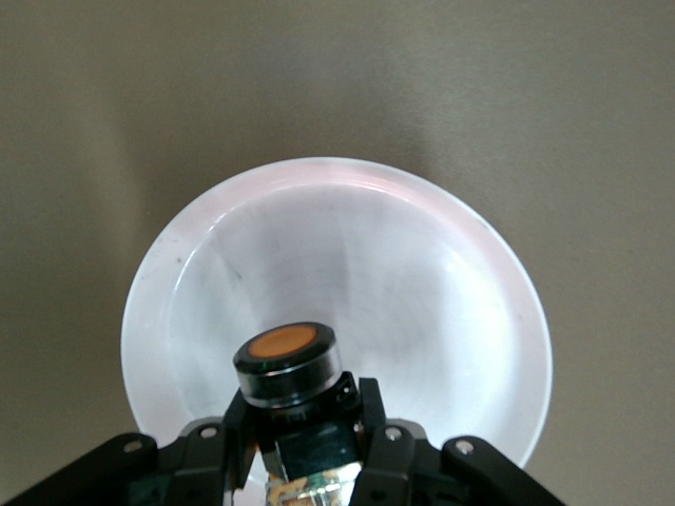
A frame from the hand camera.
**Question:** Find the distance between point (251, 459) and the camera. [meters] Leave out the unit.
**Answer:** 0.141

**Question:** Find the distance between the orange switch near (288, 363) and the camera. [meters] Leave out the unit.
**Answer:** 0.127

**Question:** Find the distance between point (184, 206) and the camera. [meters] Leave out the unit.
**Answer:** 0.183

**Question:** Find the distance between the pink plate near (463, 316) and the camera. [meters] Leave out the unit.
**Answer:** 0.176

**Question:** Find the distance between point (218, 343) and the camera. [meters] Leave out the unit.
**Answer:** 0.190

